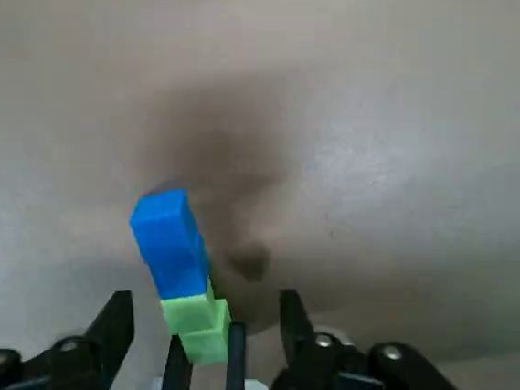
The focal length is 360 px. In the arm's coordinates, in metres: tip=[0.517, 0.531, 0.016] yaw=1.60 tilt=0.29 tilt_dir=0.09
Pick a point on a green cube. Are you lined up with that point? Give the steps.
Green cube: pixel (199, 328)
Spot straight below the gripper: (209, 299)
Error right in the image ~ -0.003 m
Error up in the image ~ 0.004 m
Image right, in the arm's axes = (cos(yaw), sin(yaw)) = (cos(1.60), sin(1.60)) = (-0.029, 1.000)
Image up, in the arm's axes = (-sin(yaw), cos(yaw)) = (-1.000, -0.029)
Move = error right * image right + error up * image up = -0.003 * (-0.029, 1.000) + 0.004 * (-1.000, -0.029) = (-0.004, -0.003) m
New position = tip + move = (0.517, 0.531) + (-0.004, -0.003) = (0.513, 0.528) m
Length of the move = sqrt((-0.004)**2 + (-0.003)**2) = 0.005 m
Lined up (within 0.02 m)? 0.005 < 0.02, so yes
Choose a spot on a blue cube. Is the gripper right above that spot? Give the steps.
Blue cube: pixel (171, 244)
Spot straight below the gripper: (209, 299)
Error right in the image ~ -0.011 m
Error up in the image ~ 0.042 m
Image right, in the arm's axes = (cos(yaw), sin(yaw)) = (cos(1.60), sin(1.60)) = (-0.029, 1.000)
Image up, in the arm's axes = (-sin(yaw), cos(yaw)) = (-1.000, -0.029)
Move = error right * image right + error up * image up = -0.011 * (-0.029, 1.000) + 0.042 * (-1.000, -0.029) = (-0.042, -0.012) m
New position = tip + move = (0.517, 0.531) + (-0.042, -0.012) = (0.475, 0.519) m
Length of the move = sqrt((-0.042)**2 + (-0.012)**2) = 0.044 m
Lined up (within 0.02 m)? 0.044 >= 0.02, so no
